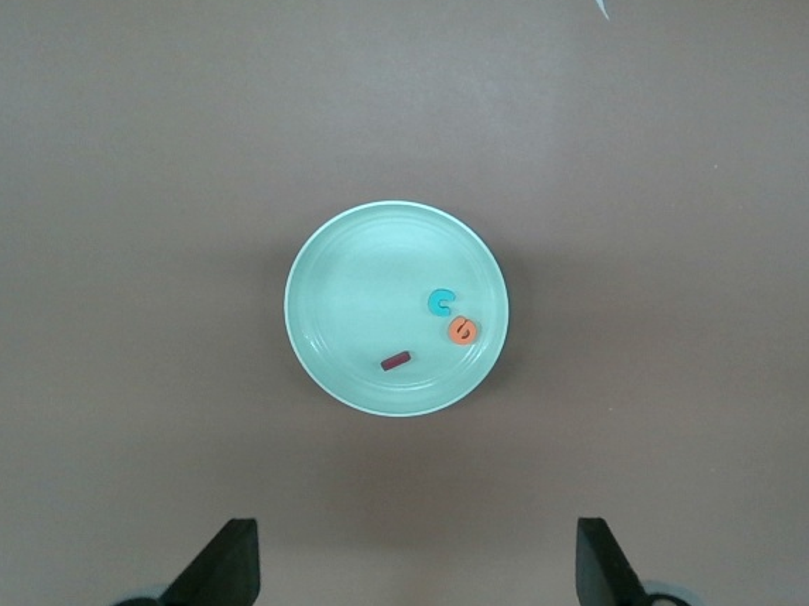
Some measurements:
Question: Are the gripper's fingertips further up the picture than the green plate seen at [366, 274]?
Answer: no

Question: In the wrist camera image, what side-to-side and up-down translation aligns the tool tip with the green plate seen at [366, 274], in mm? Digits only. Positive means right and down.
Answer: (-69, -77)

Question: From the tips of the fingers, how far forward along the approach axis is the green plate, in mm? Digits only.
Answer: 339

